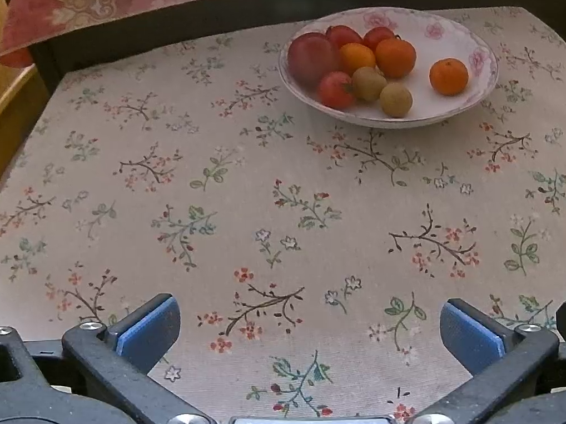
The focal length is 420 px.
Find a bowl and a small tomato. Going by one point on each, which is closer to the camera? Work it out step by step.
Bowl: at (473, 54), depth: about 33.3 cm
Small tomato: at (337, 90), depth: about 30.2 cm
Compare the depths: 30.2 < 33.3
Closer: small tomato
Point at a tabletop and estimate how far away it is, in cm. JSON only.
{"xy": [314, 209], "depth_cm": 27.1}
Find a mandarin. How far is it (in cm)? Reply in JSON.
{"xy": [449, 77], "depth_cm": 31.1}
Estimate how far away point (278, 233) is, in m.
0.262
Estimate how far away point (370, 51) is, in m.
0.330
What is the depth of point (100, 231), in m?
0.270
